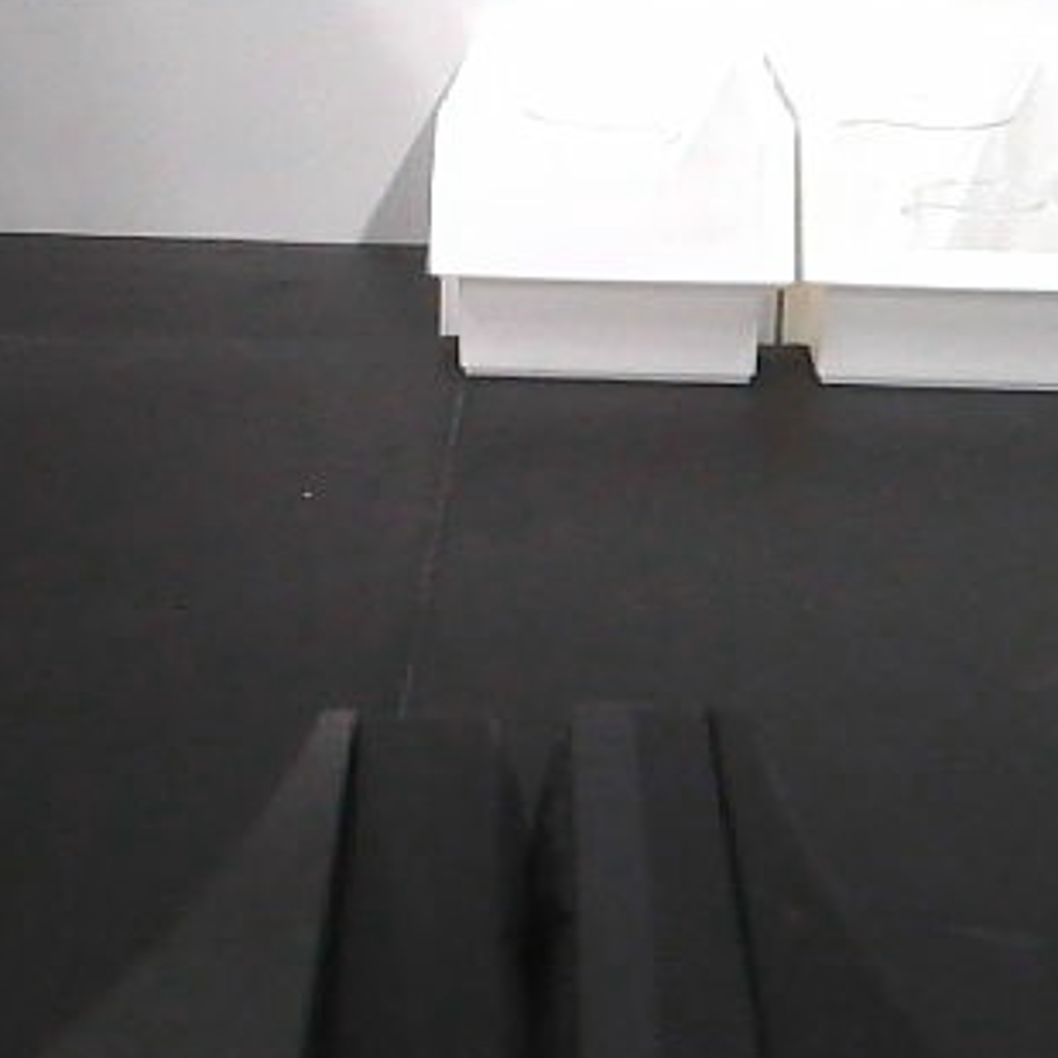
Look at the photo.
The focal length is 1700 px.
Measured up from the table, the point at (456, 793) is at 20.4 centimeters.
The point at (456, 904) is 20.4 centimeters above the table.
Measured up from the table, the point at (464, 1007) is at 20.4 centimeters.
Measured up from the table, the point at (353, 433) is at 0.0 centimeters.
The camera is 26.5 centimeters above the table.
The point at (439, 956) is 20.4 centimeters above the table.
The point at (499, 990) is 20.4 centimeters above the table.
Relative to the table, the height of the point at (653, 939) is 20.6 centimeters.
